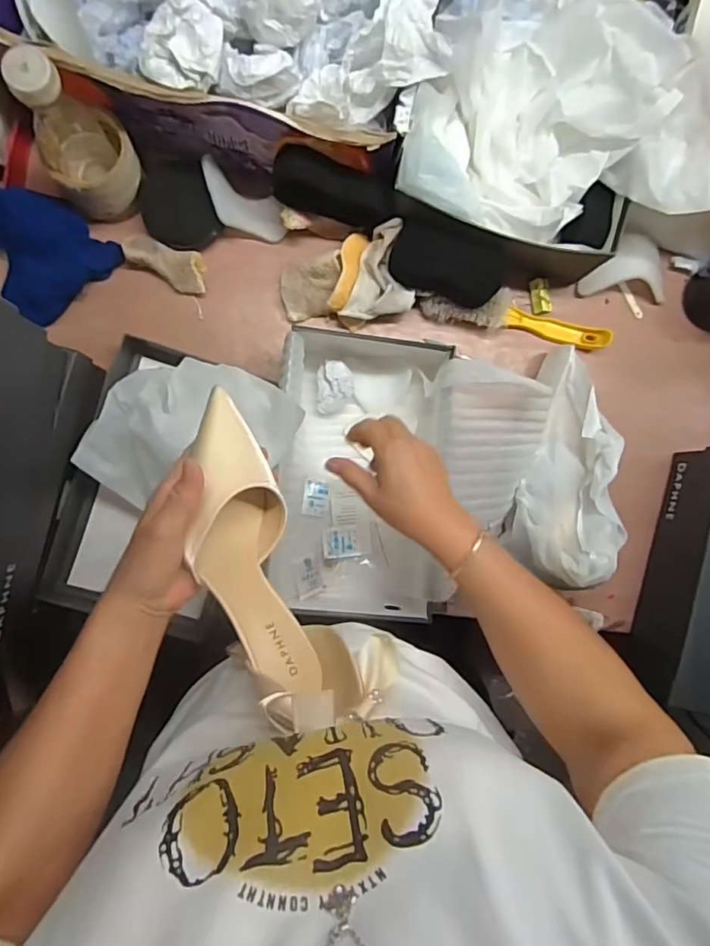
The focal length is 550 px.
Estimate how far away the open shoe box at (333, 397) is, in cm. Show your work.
Edges: (372, 336), (353, 616)
True size ≈ 31.5 cm
Size in the image = √((372 − 353)² + (616 − 336)²) = 281 px
Distance from the camera = focal length × true size / size in the image = 550 × 31.5 / 281 = 61.7 cm
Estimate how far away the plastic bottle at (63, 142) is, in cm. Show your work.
Edges: (13, 46), (127, 216)
True size ≈ 20.0 cm
Size in the image = √((127 − 13)² + (216 − 46)²) = 205 px
Distance from the camera = focal length × true size / size in the image = 550 × 20.0 / 205 = 53.7 cm
